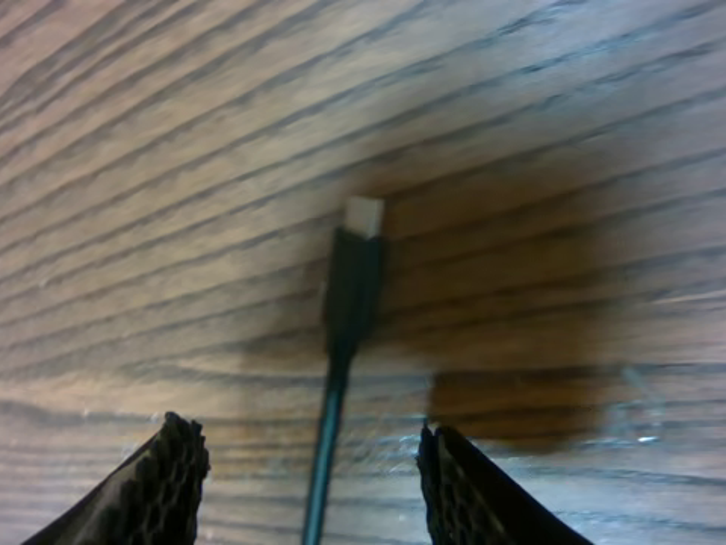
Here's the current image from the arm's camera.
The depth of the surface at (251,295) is 111mm.
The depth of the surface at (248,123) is 103mm.
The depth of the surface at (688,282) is 90mm.
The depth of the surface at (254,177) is 106mm.
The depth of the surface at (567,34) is 86mm.
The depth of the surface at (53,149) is 117mm.
